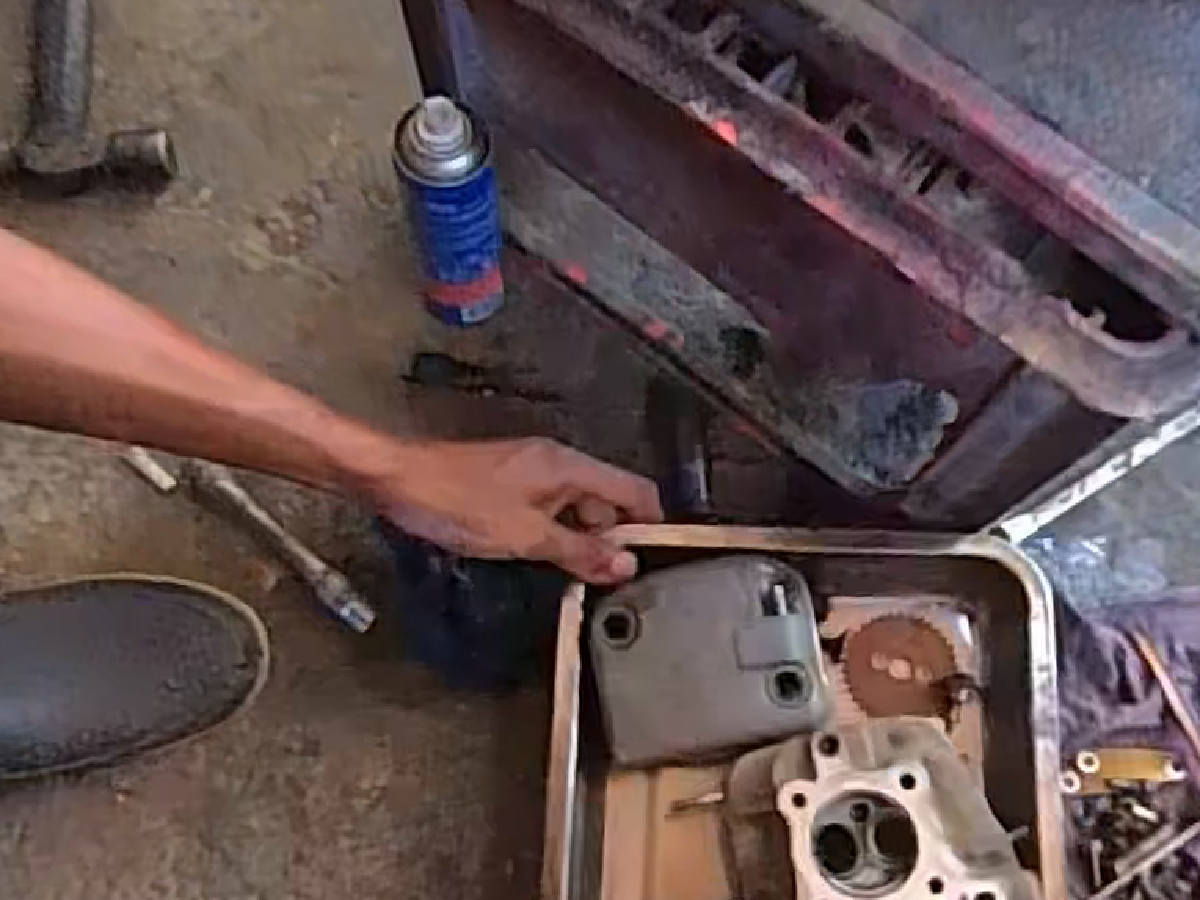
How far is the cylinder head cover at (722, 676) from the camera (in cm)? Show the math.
Edges: (591, 664), (823, 664)
Real size ≈ 11.9 cm
Size in pixels = 823 - 591 = 232 px
Focal length ≈ 1120 px
Distance from the camera = focal length × real size / size in pixels = 1120 × 11.9 / 232 = 57.4 cm
